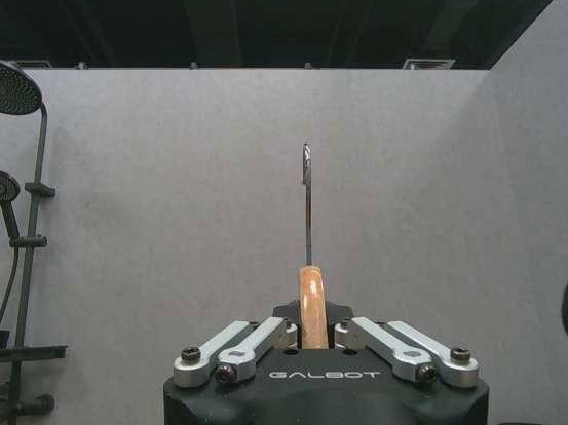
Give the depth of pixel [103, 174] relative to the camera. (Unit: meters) 1.253 m
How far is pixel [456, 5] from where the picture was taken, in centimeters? 316.2 cm
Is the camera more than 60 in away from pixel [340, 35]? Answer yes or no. yes
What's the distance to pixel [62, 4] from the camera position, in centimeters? 285.1 cm
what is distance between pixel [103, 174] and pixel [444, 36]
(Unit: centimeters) 365.0 cm
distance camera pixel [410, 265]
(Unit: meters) 1.243 m
